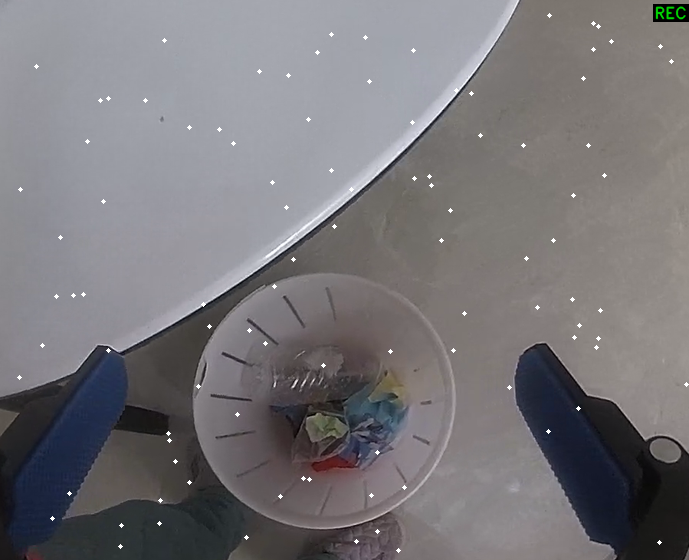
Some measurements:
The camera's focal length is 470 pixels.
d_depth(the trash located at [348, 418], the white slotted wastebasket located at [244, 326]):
7.6 centimeters
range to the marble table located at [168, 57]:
29.1 centimeters
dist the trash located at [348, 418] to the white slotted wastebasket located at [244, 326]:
18.1 centimeters
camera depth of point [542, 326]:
94.8 centimeters
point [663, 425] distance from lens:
85.4 centimeters
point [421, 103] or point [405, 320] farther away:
Point [405, 320]
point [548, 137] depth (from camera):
107.0 centimeters
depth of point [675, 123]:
105.4 centimeters
